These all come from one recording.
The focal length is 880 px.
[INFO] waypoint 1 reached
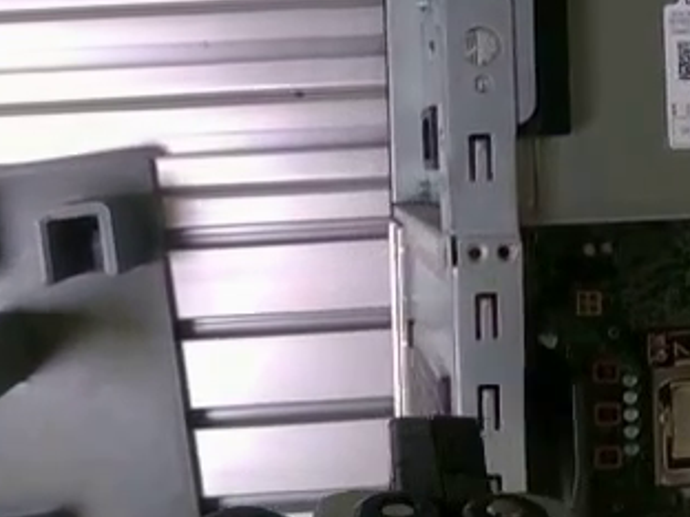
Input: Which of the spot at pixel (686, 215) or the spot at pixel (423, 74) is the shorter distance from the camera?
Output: the spot at pixel (686, 215)
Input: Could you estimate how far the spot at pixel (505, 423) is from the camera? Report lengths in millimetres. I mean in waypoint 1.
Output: approx. 214 mm
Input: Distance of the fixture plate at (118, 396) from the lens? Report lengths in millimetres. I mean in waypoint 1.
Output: approx. 380 mm
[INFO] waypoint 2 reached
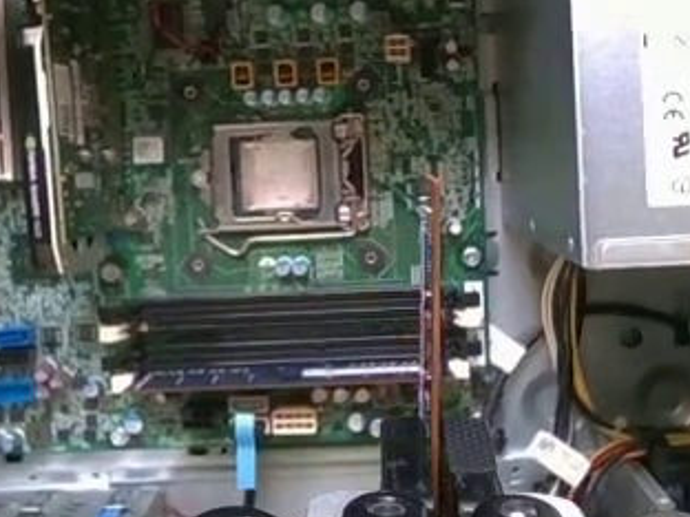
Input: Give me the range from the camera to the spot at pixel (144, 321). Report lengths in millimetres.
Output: approx. 382 mm
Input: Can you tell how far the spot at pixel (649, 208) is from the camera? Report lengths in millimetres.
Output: approx. 234 mm
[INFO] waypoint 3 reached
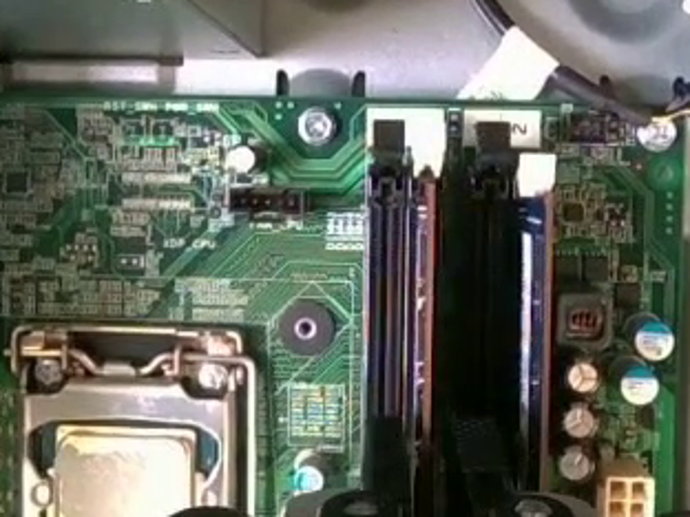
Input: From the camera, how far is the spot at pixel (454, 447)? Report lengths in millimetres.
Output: approx. 148 mm
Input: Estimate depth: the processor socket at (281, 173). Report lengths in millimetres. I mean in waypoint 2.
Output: approx. 374 mm
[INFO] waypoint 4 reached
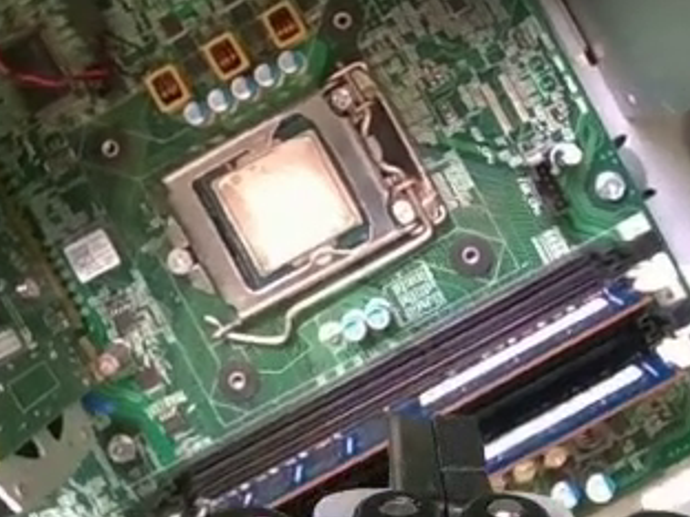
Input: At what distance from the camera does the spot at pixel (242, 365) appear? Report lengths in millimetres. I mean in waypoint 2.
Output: approx. 378 mm
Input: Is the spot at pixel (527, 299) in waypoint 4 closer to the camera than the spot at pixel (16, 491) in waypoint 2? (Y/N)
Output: Y
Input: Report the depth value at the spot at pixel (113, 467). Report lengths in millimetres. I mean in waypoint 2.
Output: approx. 410 mm
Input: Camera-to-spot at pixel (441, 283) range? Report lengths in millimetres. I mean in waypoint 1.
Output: approx. 225 mm
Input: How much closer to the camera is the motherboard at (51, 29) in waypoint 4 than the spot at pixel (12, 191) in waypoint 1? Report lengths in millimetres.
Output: 123 mm
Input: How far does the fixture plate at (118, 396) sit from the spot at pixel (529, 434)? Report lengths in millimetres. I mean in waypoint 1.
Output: approx. 214 mm
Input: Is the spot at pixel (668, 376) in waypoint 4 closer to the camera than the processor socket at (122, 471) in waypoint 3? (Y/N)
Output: N
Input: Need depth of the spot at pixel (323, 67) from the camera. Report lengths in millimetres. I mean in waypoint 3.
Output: approx. 194 mm
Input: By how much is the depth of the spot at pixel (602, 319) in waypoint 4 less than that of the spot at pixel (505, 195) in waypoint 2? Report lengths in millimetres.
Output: 158 mm
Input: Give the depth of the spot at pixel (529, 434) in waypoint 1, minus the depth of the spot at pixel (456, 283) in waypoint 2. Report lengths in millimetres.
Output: -160 mm
